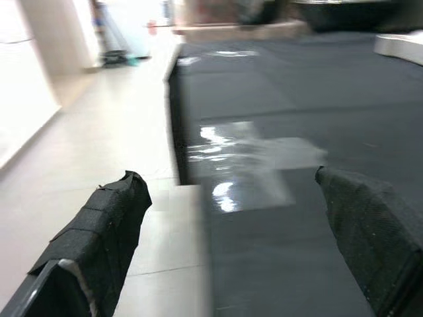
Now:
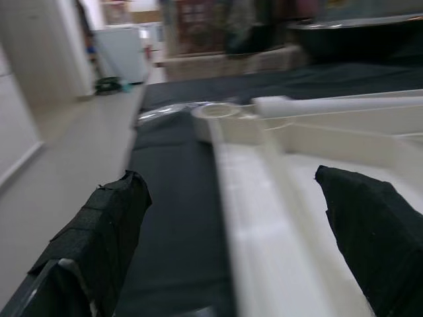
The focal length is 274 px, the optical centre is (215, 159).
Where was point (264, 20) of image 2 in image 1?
out of view
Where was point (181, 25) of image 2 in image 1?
out of view
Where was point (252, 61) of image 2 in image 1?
[260, 32]
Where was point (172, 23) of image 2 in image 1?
out of view
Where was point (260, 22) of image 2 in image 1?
out of view
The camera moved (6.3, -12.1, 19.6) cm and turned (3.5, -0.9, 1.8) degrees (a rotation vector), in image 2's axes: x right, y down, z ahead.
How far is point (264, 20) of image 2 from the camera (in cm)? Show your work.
In image 1: out of view, so can't triangulate
Depth ≈ 105.2 cm
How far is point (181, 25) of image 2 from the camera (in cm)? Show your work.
In image 1: out of view, so can't triangulate
Depth ≈ 100.8 cm
